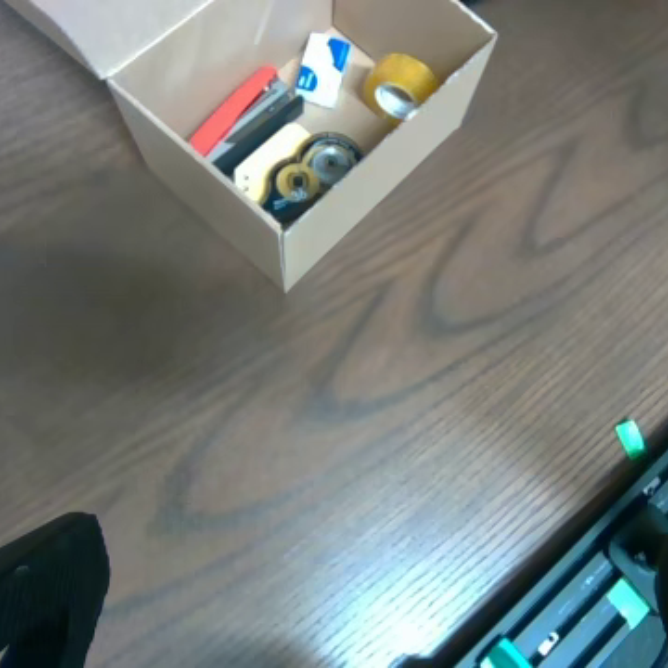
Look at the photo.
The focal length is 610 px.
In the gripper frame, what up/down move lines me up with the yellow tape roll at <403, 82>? Up by 0.046 m
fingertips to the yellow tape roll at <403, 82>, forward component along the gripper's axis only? 0.373 m
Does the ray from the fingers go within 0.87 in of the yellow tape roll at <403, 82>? No
